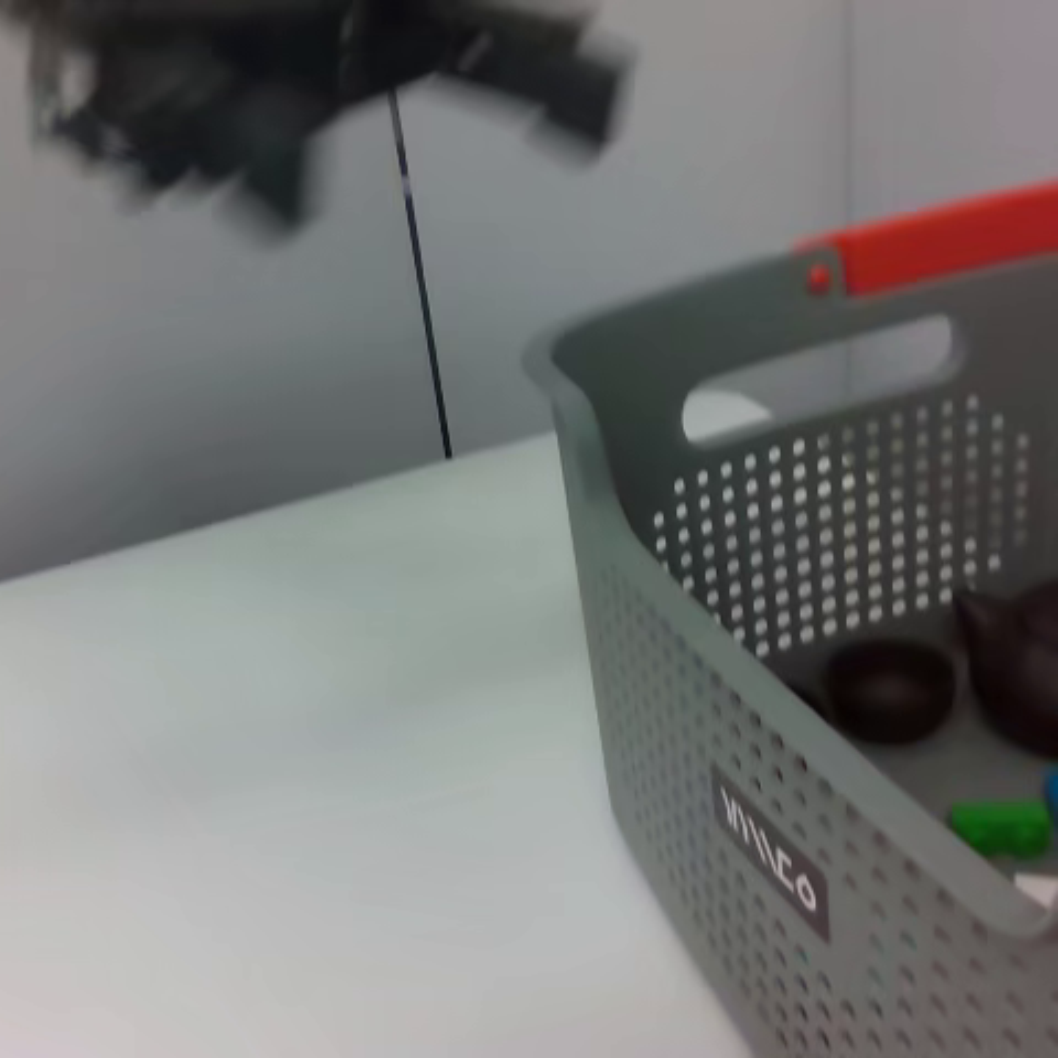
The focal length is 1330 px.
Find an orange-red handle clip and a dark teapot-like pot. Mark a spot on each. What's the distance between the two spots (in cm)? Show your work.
Orange-red handle clip: pixel (948, 232), depth ≈ 48.7 cm
Dark teapot-like pot: pixel (1023, 660), depth ≈ 49.9 cm
Offset in the image plane ≈ 15.9 cm
Depth offset = 49.9 - 48.7 = 1.2 cm
Straight-line distance = √(offset in the image plane² + depth offset²) = √(15.9² + 1.2²) = 15.9 cm
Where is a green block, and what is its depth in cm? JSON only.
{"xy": [997, 829], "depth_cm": 47.6}
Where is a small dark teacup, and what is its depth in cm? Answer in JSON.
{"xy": [895, 686], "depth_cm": 53.5}
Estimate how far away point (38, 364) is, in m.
0.858
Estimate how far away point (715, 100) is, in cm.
85.6
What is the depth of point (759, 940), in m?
0.373
